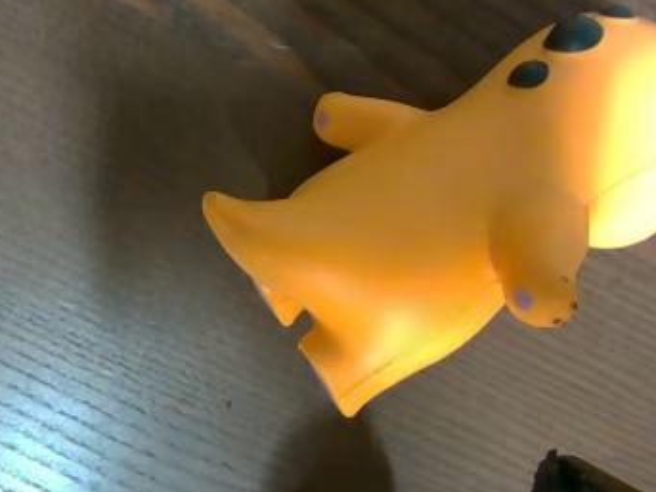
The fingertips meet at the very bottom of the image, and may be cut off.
how much the gripper must go left-right, up-down and front-back for touching the yellow toy located at (442, 228)? I need it in cm. A rough figure will do.
=> right 5 cm, up 1 cm, forward 7 cm
